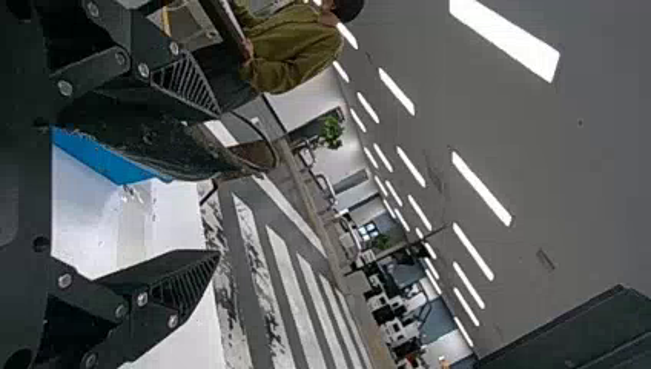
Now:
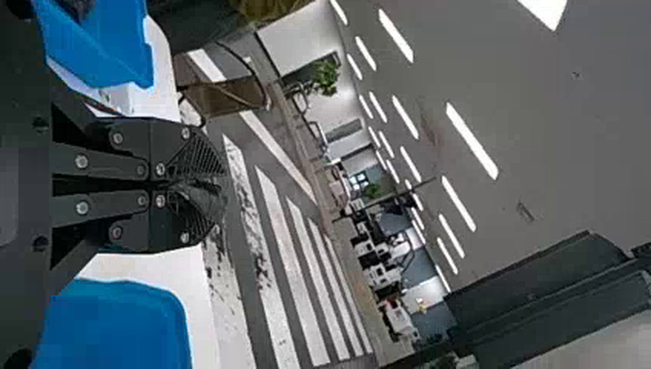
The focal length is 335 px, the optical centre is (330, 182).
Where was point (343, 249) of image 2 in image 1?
[356, 304]
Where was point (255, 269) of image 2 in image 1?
[268, 335]
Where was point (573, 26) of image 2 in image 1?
[569, 79]
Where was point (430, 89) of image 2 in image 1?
[434, 139]
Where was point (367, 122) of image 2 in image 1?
[373, 171]
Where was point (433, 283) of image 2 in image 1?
[454, 338]
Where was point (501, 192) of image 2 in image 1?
[517, 239]
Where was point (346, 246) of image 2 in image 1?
[359, 301]
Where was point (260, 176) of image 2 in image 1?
[270, 234]
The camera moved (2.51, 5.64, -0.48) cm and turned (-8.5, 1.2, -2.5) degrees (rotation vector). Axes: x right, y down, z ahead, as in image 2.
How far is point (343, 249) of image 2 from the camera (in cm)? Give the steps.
In image 1: (356, 304)
Lens distortion: small
Corrected for the turn = (356, 304) rotated by (8.5, -1.2, 2.5) degrees = (344, 251)
Shift in y = 251 - 249 = 2 px, too small to triangulate
Depth by eye ~ 732.4 cm
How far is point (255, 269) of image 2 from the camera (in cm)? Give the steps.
In image 1: (268, 335)
Lens distortion: small
Corrected for the turn = (268, 335) rotated by (8.5, -1.2, 2.5) degrees = (259, 276)
Shift in y = 276 - 269 = 7 px, too small to triangulate
Depth by eye ~ 265.1 cm
